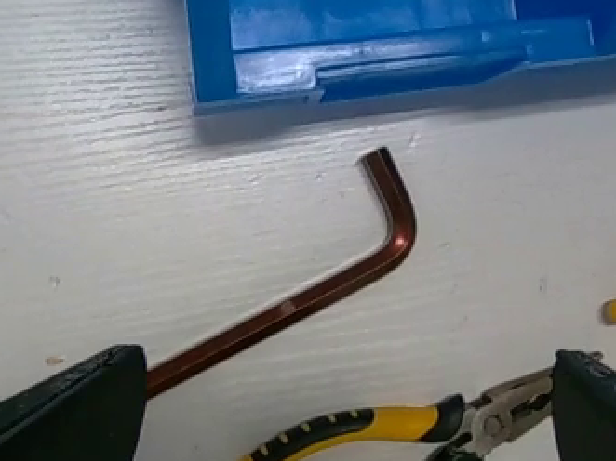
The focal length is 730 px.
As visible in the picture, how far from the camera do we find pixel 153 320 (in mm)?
282

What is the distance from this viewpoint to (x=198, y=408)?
0.935 ft

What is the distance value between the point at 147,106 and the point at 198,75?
67 millimetres

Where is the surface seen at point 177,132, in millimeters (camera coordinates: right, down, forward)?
(-48, -36, 284)

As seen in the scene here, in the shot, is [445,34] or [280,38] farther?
[280,38]

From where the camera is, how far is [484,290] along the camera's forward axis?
0.306 metres

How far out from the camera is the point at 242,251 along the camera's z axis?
11.34 inches

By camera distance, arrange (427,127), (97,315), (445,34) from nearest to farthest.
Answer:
1. (445,34)
2. (97,315)
3. (427,127)

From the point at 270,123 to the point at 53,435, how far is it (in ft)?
0.642

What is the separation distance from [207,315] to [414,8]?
14.7 cm

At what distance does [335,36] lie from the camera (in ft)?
0.956

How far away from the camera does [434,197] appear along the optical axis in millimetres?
302

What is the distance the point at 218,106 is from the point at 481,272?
133 millimetres

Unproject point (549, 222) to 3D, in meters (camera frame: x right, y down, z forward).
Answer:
(0.105, -0.004, 0.311)

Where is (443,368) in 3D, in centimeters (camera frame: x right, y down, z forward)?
(5.8, 5.9, 30.2)

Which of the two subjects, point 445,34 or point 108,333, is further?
point 108,333

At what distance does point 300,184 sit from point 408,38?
0.247 ft

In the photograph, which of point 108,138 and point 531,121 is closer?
point 108,138

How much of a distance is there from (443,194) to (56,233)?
0.151 metres

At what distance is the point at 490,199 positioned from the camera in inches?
12.05

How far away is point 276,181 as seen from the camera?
0.290 meters

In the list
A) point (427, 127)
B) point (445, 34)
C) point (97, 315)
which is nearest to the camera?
point (445, 34)

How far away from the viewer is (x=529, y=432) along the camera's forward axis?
1.014ft
